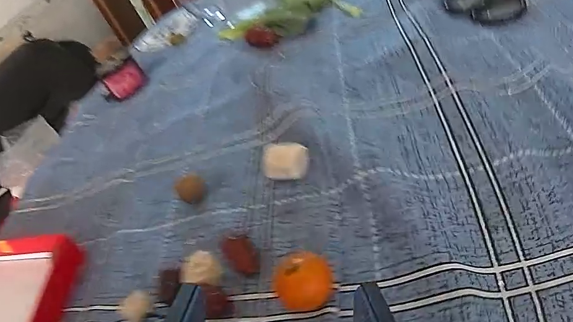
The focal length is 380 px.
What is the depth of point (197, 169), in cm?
32.1
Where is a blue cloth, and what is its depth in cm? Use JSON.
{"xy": [554, 190], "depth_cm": 17.7}
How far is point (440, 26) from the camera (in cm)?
32.4
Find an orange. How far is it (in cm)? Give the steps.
Pixel: (303, 277)
Endpoints: (273, 281), (333, 281)
Apparent size = 333 - 273 = 60 px
True size: about 3.0 cm
Depth = focal length * true size / apparent size = 380 * 3.0 / 60 = 19.0 cm
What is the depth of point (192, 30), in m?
0.58
